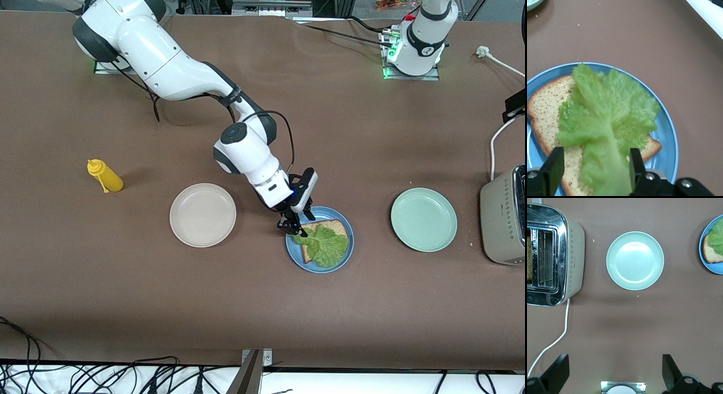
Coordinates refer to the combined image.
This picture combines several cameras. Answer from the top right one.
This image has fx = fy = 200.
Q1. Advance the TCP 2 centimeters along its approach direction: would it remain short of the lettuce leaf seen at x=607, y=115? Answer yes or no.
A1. Yes.

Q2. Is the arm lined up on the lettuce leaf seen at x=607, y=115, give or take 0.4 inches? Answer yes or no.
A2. No.

